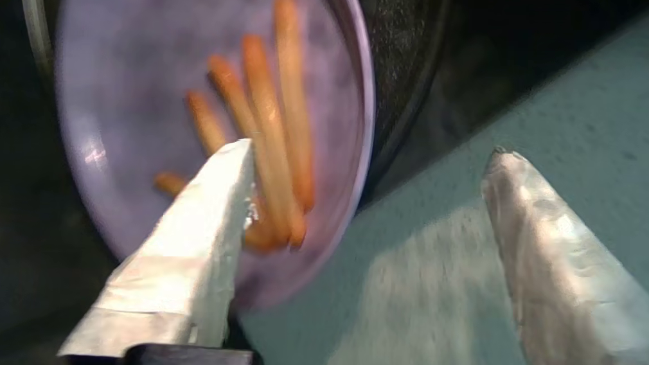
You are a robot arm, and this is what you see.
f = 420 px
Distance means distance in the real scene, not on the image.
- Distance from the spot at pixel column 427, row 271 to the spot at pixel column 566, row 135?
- I'd say 0.093m.
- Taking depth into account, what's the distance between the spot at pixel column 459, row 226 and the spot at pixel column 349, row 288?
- My estimate is 0.079m.
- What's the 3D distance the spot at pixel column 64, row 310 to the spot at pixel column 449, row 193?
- Roughly 0.240m.
